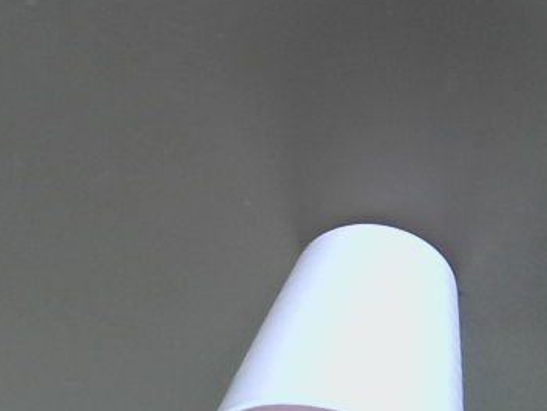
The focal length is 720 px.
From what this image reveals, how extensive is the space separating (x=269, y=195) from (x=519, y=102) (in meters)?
0.09

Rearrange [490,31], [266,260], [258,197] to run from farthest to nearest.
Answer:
1. [266,260]
2. [258,197]
3. [490,31]

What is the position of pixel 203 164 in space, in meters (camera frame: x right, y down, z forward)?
(-0.024, -0.014, 0.250)

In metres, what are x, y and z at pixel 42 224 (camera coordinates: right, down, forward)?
(-0.095, 0.008, 0.293)

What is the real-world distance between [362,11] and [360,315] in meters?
0.08

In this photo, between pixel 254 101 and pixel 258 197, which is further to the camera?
pixel 258 197

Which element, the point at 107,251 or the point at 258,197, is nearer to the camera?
the point at 258,197

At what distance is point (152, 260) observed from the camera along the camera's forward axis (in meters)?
0.29

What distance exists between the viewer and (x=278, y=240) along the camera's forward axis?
26.5 centimetres

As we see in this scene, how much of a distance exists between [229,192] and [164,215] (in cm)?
3.1

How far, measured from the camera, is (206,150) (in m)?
0.24

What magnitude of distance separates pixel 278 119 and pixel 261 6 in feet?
0.12

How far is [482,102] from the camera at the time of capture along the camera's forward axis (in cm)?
20.9

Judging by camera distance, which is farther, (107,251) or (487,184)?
(107,251)

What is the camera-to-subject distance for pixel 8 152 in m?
0.27

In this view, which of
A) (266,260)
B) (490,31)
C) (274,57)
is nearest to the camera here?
(490,31)

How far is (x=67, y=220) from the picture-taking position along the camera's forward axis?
28.7 cm

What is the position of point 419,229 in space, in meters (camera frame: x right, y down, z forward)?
(0.049, 0.008, 0.245)

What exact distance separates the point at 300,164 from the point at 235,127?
2.5 cm

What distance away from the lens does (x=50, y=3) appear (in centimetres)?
22.3

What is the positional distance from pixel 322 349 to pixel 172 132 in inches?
3.68

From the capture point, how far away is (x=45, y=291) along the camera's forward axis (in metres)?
0.32

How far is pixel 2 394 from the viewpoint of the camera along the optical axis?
0.41 m
